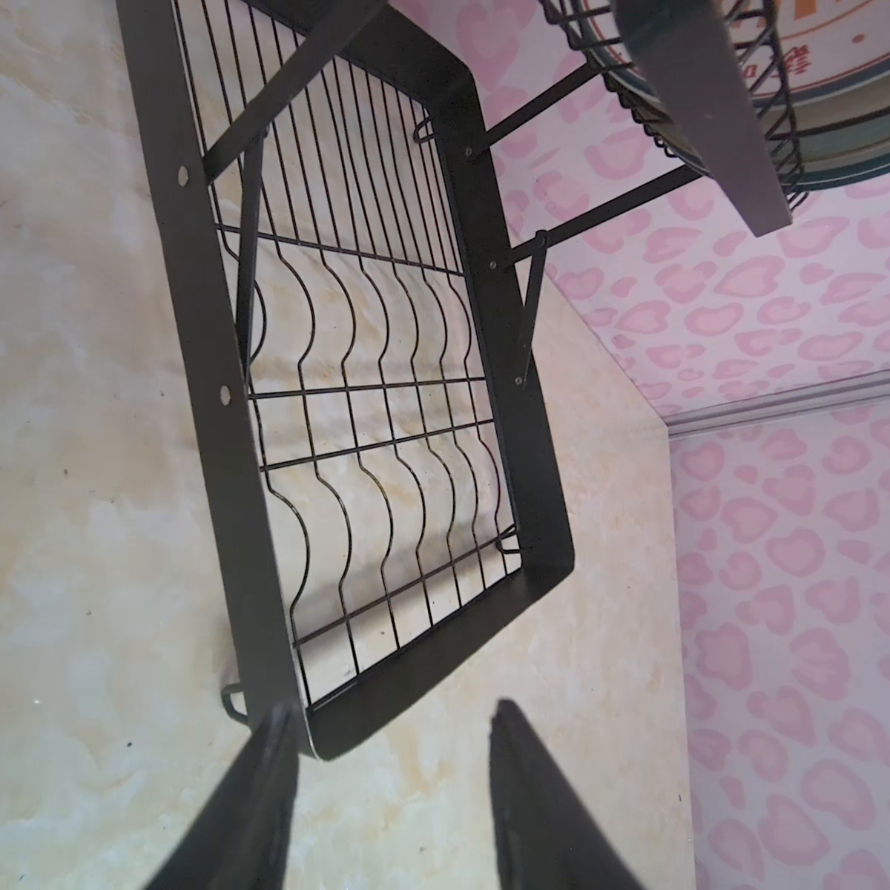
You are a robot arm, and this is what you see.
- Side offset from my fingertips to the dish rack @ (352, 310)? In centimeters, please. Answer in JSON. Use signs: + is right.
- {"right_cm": -2.9}
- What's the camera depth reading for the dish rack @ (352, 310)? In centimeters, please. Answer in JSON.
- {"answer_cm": 35.1}
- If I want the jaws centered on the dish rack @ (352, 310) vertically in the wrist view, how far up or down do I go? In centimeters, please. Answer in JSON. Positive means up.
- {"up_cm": 0.8}
